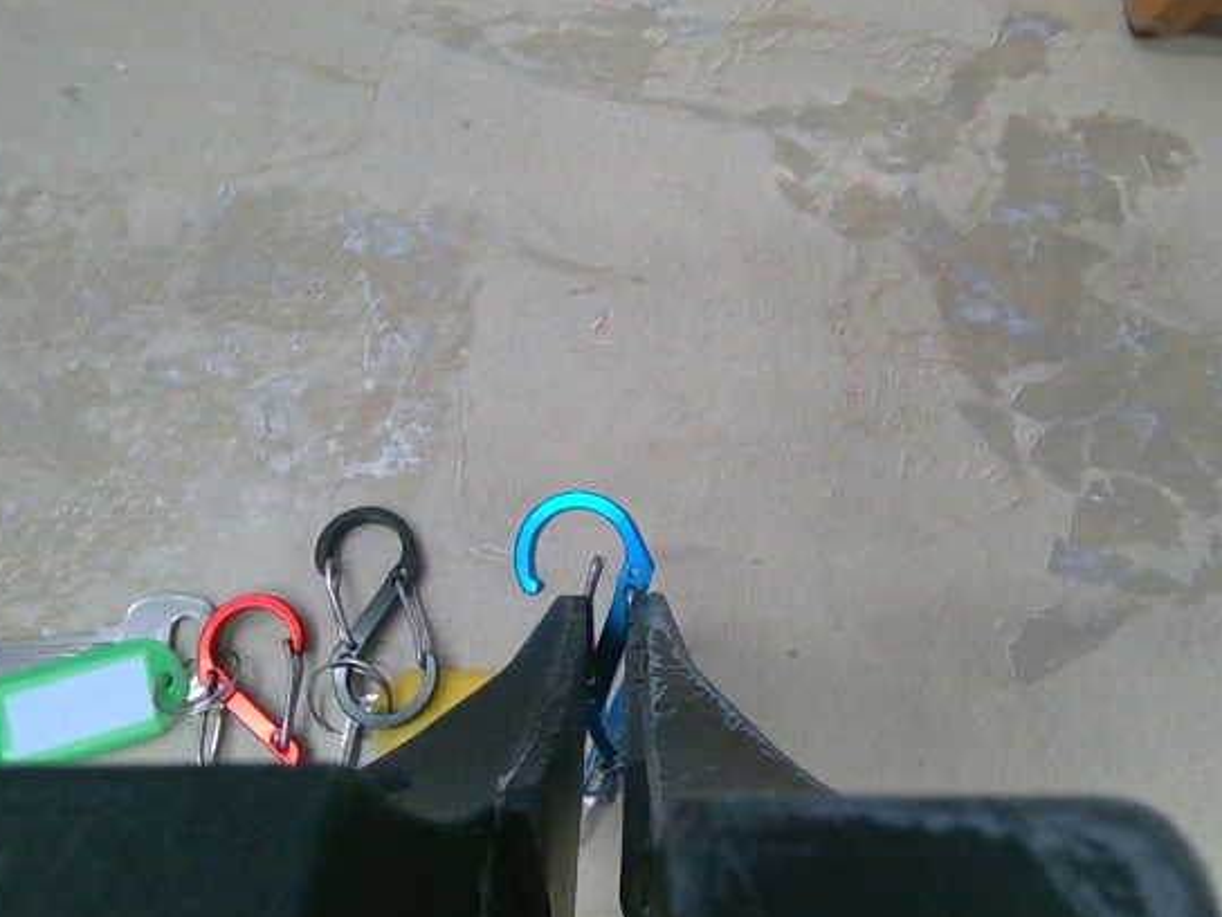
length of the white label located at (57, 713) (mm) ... 30
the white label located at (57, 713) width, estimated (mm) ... 14
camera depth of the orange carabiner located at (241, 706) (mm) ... 187
